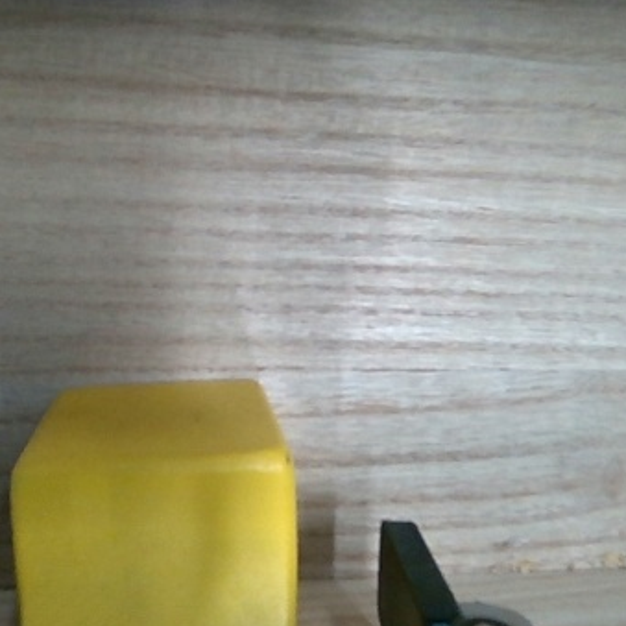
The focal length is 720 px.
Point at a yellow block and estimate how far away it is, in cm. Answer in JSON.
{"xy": [154, 492], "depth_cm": 12.1}
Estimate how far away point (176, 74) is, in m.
0.161
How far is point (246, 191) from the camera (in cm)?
16.7
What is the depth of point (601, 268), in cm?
17.7
